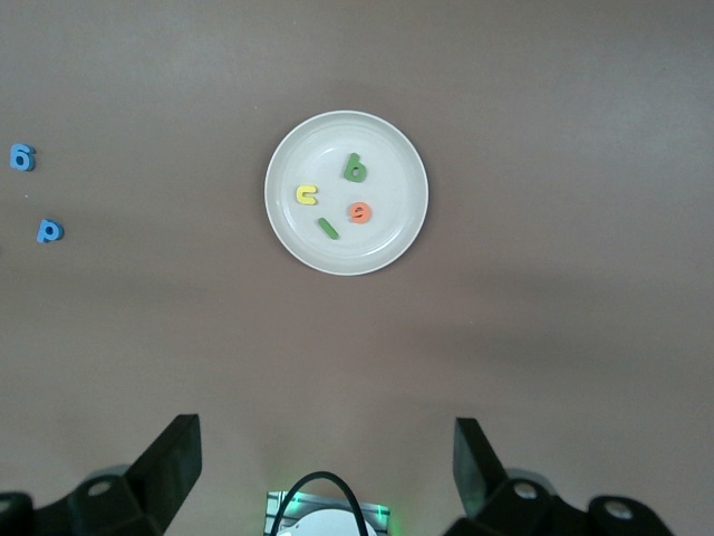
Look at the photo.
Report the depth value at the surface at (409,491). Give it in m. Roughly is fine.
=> roughly 0.67m
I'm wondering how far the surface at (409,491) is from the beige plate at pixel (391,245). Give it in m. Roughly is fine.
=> roughly 0.39m
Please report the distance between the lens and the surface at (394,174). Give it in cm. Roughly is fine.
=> roughly 53cm
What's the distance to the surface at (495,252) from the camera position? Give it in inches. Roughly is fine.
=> roughly 22in
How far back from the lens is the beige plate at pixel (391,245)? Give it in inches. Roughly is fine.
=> roughly 22in
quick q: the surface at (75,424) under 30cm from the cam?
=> no
